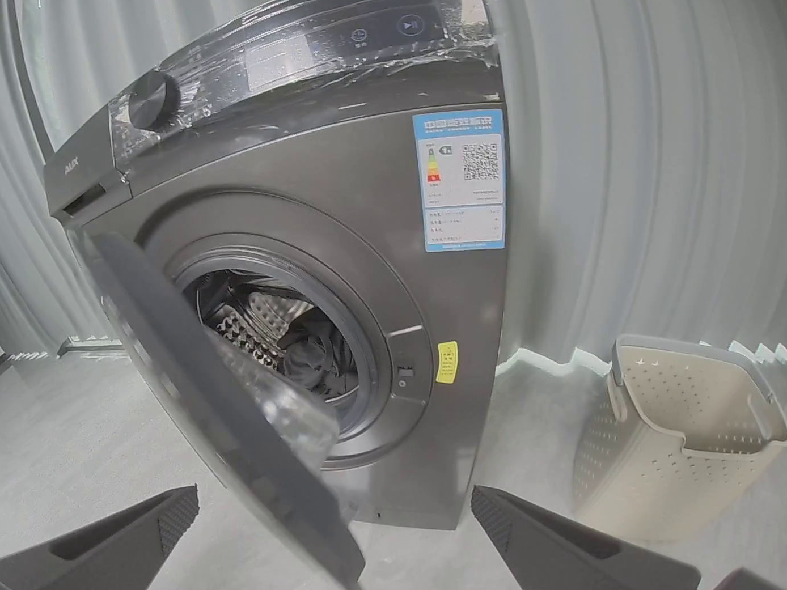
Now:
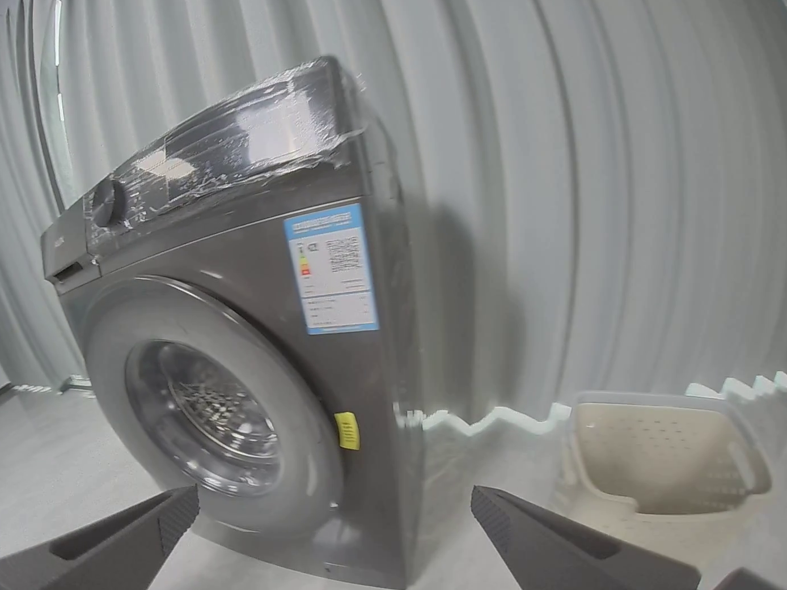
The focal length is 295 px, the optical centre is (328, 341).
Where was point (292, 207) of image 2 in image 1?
[424, 102]
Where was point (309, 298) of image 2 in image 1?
[433, 209]
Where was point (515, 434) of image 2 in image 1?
[539, 376]
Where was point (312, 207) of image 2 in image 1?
[450, 106]
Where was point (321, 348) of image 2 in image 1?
[435, 268]
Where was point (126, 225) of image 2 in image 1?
[179, 124]
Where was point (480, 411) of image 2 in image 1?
[506, 351]
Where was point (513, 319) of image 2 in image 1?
[543, 262]
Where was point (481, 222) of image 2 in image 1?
[520, 161]
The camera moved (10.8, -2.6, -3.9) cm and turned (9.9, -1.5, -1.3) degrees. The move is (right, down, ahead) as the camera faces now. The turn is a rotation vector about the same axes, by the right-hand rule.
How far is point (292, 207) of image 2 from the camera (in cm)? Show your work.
Match in image 1: (424, 102)
Lens distortion: too large to triangulate
Estimated depth ~ 23.6 cm
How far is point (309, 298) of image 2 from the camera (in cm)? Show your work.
Match in image 1: (433, 209)
Lens distortion: too large to triangulate
Estimated depth ~ 27.0 cm
